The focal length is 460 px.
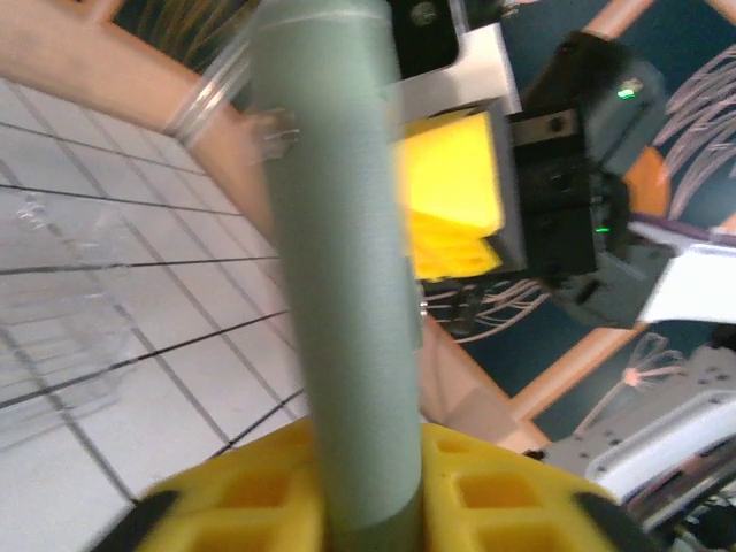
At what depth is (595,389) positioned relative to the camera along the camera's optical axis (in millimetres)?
702

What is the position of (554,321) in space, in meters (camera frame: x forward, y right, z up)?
(0.719, 0.300, -0.068)

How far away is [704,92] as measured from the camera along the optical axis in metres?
0.636

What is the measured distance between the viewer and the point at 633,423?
1.308 feet

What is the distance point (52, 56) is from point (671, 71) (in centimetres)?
84.4

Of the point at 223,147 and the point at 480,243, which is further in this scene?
the point at 223,147

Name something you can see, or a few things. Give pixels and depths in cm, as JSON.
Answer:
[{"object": "holder", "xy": [340, 230], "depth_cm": 5.5}]

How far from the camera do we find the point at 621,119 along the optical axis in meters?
0.228

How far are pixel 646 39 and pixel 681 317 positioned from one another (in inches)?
21.12

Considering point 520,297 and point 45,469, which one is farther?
point 520,297

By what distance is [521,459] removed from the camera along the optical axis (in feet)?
0.242

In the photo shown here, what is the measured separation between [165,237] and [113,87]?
319 millimetres

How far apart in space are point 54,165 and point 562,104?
0.509 metres

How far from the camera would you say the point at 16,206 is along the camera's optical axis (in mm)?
387

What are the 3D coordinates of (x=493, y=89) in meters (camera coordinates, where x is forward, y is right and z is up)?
(0.193, 0.055, 0.081)

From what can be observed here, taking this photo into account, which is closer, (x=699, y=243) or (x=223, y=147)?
(x=699, y=243)

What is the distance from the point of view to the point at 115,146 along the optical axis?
61.3 cm

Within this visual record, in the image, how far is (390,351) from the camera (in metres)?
0.059
